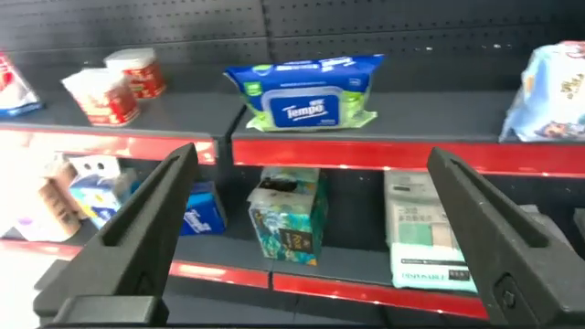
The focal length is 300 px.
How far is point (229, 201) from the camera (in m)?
0.851
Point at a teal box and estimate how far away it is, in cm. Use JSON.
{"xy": [287, 211], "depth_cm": 58.0}
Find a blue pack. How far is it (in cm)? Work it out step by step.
Pixel: (305, 95)
Opposite edges: (304, 61), (308, 129)
Span in the image = √((308 − 304)² + (129 − 61)²) = 68 px
True span ≈ 9.2 cm
Depth = focal length × true span ÷ span in the image = 300 × 9.2 ÷ 68 = 40.6 cm
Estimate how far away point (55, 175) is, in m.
0.782
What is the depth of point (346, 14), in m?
0.577
